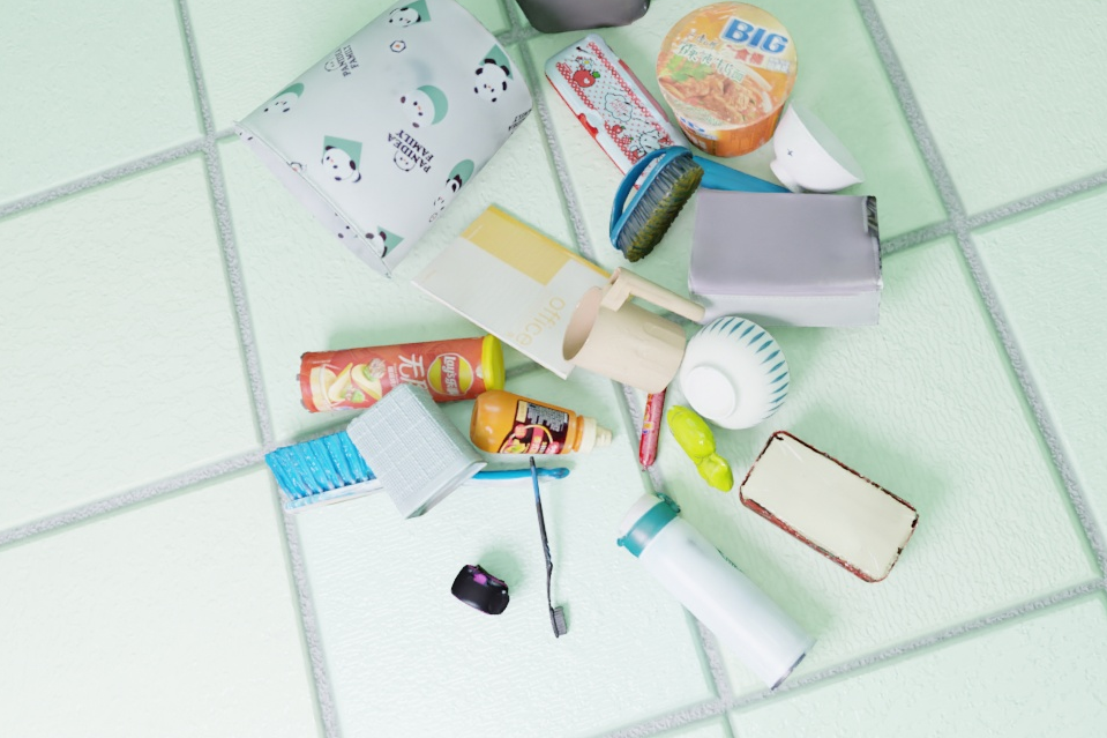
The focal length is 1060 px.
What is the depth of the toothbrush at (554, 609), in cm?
110.2
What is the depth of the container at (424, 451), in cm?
107.4
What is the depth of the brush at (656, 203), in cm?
115.3
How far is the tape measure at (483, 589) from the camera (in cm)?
109.1
